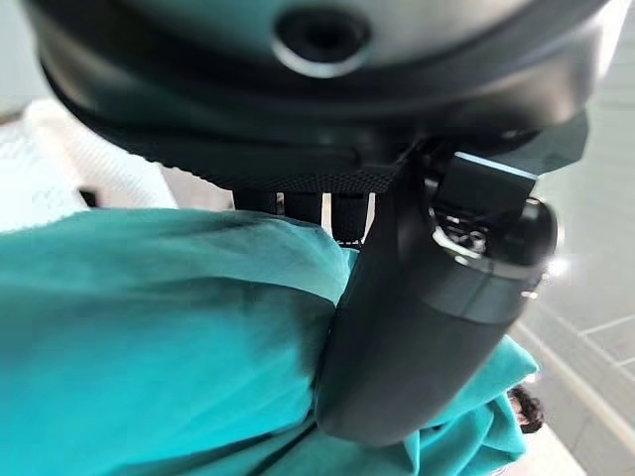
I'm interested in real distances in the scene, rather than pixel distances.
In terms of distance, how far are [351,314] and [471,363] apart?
3.3 cm

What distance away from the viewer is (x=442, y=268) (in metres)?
0.066

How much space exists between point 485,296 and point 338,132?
4.6 cm

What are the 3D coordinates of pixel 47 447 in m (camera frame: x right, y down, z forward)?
(-0.066, 0.046, 0.068)

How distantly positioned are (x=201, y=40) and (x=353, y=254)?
0.112 meters

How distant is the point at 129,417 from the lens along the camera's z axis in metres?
0.075

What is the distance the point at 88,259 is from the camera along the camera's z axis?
8.6cm

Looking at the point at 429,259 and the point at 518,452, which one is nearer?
the point at 429,259

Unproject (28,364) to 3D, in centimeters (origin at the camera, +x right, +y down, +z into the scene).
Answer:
(-6.8, 2.6, 6.7)

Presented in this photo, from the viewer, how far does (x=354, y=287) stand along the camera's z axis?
83 millimetres

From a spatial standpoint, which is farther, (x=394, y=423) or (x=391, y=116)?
(x=394, y=423)

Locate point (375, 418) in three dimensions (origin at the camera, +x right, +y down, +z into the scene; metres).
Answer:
(0.013, 0.050, 0.090)

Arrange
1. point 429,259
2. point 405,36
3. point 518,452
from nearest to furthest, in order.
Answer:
point 405,36
point 429,259
point 518,452

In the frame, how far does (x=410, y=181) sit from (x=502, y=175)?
1.8 centimetres

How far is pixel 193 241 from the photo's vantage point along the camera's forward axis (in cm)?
9.8

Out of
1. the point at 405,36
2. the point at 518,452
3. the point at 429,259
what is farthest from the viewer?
the point at 518,452

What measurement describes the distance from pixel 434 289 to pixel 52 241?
4.32 inches

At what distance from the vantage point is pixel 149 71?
0.169 feet

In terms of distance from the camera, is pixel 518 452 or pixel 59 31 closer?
pixel 59 31

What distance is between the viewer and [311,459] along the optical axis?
0.100 metres

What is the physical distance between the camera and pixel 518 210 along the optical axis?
64mm

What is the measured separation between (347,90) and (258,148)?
0.023 metres

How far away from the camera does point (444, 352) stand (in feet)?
0.245
